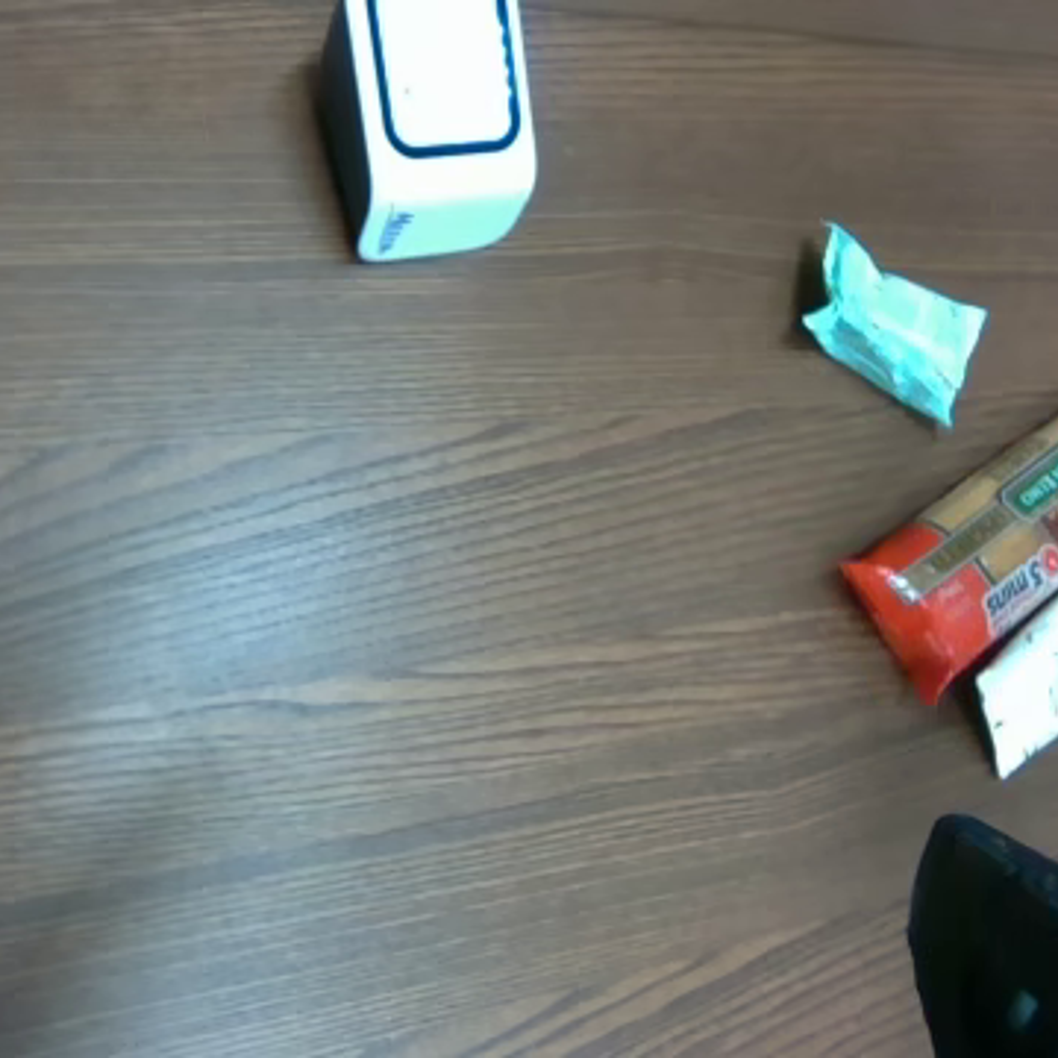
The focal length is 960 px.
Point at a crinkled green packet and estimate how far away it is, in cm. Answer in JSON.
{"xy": [891, 327], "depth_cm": 56.8}
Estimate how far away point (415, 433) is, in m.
0.49
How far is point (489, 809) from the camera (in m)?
0.46
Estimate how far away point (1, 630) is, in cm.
41.3
